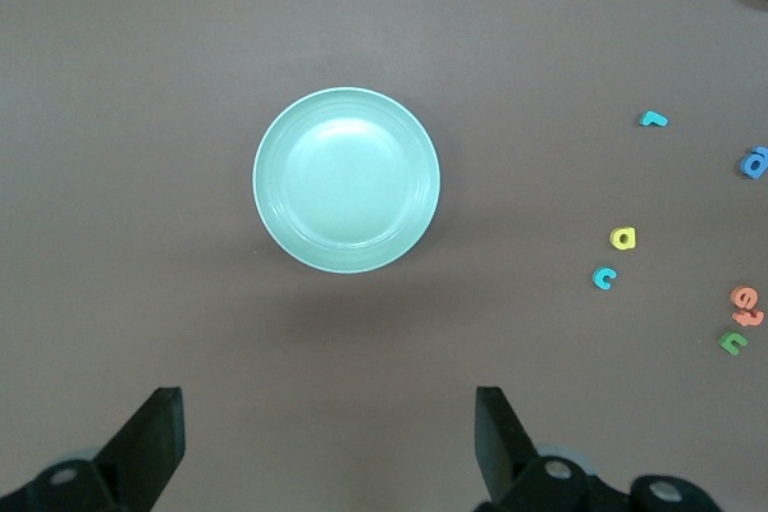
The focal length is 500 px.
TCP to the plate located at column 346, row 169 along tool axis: 38.6cm
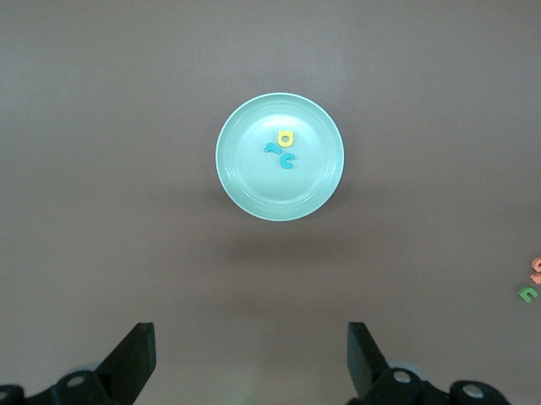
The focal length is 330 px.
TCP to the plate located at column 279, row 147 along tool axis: 36.6cm
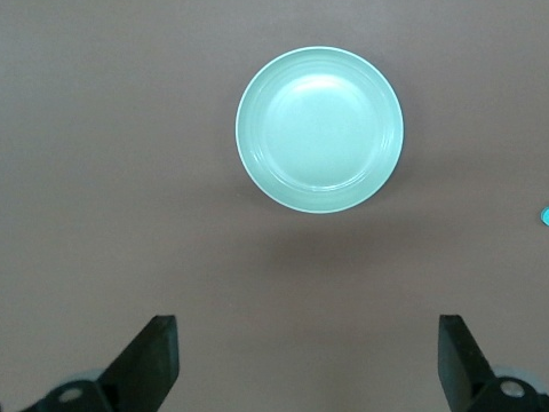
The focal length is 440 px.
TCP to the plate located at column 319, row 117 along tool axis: 38.3cm
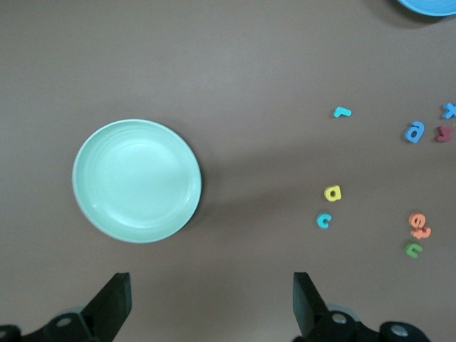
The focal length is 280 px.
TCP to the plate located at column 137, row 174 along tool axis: 28.6cm
